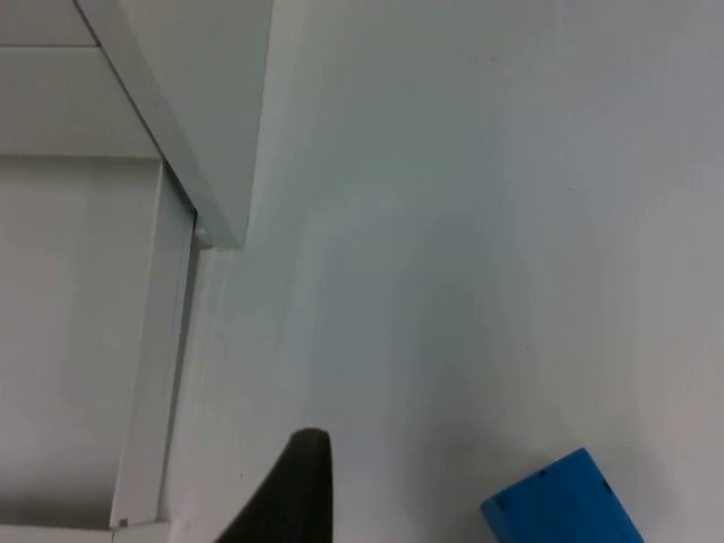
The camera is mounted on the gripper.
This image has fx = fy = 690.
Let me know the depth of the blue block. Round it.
0.31 metres
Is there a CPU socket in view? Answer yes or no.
no
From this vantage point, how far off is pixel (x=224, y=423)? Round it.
0.38 metres
